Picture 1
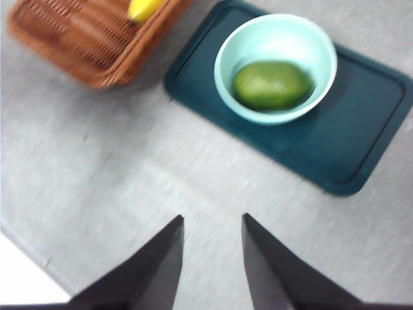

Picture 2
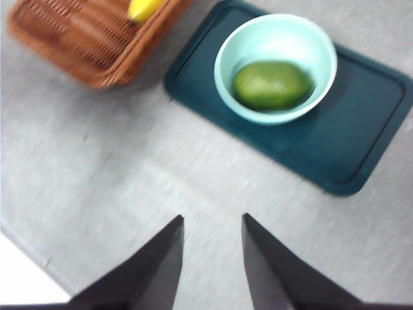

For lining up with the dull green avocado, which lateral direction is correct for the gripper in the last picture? right
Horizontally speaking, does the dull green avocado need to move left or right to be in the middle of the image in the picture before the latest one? left
